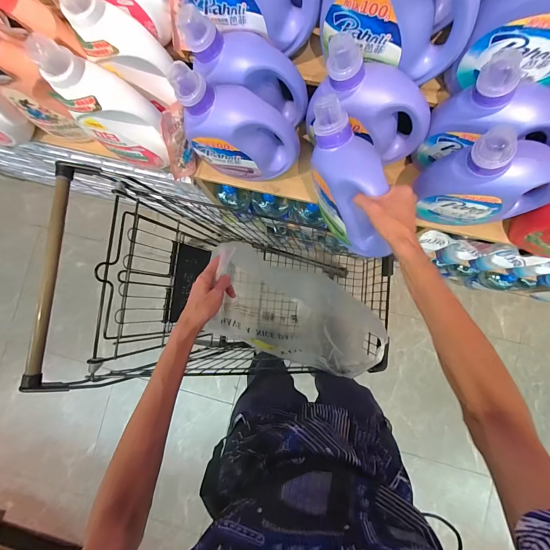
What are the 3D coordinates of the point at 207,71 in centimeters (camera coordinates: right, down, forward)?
(-12.2, -36.7, 53.3)

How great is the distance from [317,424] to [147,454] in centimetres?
23.9

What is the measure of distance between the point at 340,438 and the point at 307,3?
702mm

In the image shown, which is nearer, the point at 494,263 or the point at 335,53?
the point at 335,53

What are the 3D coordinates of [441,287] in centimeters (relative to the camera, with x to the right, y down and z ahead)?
(22.1, 1.6, 39.0)

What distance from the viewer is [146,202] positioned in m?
0.728

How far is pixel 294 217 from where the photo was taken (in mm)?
915

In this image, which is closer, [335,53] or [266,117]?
[335,53]

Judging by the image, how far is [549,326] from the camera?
1.308m

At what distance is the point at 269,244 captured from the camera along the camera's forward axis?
3.250ft

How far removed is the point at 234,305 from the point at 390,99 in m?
0.729

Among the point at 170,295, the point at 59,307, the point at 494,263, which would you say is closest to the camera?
the point at 170,295

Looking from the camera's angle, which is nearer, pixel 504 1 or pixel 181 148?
pixel 504 1

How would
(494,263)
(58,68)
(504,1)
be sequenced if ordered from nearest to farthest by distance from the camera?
1. (504,1)
2. (58,68)
3. (494,263)

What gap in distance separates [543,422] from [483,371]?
1538 millimetres

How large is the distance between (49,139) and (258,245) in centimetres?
65.4

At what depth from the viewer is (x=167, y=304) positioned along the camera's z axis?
2.580ft

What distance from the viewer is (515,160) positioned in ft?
1.661

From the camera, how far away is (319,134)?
0.480 metres

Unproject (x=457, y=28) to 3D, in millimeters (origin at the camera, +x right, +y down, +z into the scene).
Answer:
(274, -370, 443)

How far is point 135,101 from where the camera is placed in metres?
0.543

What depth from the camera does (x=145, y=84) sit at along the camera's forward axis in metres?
0.643

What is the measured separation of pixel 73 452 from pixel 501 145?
77.50 inches
